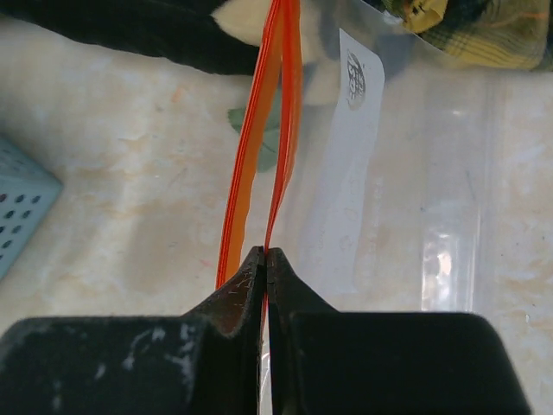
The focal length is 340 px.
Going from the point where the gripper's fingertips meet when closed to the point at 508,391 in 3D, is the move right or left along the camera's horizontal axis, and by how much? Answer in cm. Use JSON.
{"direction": "right", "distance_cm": 2.5}

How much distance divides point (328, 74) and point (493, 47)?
104 mm

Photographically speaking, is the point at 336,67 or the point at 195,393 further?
the point at 336,67

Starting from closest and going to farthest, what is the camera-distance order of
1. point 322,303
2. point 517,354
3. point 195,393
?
point 195,393, point 322,303, point 517,354

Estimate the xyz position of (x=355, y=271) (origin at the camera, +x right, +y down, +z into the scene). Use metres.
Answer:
(0.060, 0.047, 0.257)

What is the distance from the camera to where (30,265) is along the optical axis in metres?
0.292

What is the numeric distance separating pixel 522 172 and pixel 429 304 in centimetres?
11.8

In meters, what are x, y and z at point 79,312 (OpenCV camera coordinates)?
(-0.167, 0.086, 0.284)

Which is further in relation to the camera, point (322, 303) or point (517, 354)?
point (517, 354)

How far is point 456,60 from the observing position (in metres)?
0.224

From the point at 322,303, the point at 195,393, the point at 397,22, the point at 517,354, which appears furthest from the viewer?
the point at 517,354

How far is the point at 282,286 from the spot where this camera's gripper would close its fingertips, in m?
0.051

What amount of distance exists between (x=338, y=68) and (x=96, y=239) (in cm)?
23.5

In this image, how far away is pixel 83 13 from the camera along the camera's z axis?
0.218 m

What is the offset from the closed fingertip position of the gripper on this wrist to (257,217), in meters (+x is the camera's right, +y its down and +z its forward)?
(-0.012, -0.015, 0.119)

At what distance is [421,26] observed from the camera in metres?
0.191

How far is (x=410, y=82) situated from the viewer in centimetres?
25.7

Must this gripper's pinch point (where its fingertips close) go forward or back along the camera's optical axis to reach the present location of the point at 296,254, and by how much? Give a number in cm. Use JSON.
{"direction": "forward", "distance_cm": 11.4}

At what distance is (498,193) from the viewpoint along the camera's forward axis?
246 mm

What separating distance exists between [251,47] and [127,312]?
0.225m

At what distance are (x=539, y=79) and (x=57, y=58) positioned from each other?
39.2 centimetres

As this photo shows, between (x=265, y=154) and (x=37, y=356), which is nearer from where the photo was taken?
(x=37, y=356)

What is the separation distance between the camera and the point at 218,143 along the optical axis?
0.901 feet

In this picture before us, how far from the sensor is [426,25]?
19.0 cm

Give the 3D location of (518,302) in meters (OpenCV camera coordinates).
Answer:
(0.175, 0.066, 0.242)

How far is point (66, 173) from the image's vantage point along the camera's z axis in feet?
0.955

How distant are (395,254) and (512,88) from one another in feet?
0.494
